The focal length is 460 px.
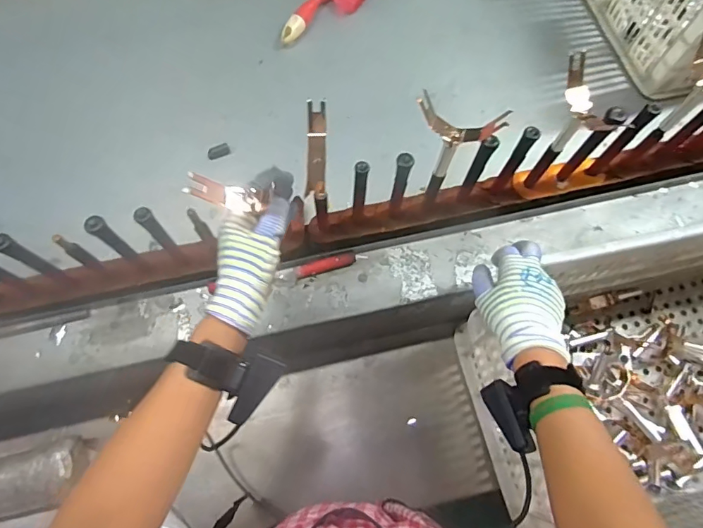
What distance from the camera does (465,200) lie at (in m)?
0.659

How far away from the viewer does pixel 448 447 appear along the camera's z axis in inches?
29.17

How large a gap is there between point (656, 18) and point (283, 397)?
0.841 meters

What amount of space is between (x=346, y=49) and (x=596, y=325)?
0.634 meters

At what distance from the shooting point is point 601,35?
821 millimetres

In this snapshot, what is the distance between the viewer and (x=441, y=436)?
746mm

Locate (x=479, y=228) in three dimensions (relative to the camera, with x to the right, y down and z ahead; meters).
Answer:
(0.187, -0.052, 0.679)

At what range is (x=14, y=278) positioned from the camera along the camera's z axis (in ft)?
1.984

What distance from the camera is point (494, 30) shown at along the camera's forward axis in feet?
2.730

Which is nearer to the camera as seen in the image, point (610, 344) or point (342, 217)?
point (342, 217)

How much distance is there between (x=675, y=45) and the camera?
2.300 feet

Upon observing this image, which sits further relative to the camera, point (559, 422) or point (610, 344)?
point (610, 344)

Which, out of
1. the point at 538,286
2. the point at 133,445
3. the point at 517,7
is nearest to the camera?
the point at 133,445

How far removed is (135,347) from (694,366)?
86.1 centimetres

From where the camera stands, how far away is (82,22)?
2.633ft

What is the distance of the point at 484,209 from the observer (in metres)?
0.670

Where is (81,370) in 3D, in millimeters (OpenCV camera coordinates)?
(-365, 144, 600)

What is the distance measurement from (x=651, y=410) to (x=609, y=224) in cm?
30.6

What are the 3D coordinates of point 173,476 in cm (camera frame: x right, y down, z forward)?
(-15.2, 18.0, 38.2)

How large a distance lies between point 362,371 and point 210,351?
42.3 centimetres

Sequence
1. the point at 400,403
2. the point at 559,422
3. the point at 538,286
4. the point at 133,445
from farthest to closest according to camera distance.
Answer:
the point at 400,403, the point at 538,286, the point at 559,422, the point at 133,445

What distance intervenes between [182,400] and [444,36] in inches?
29.38
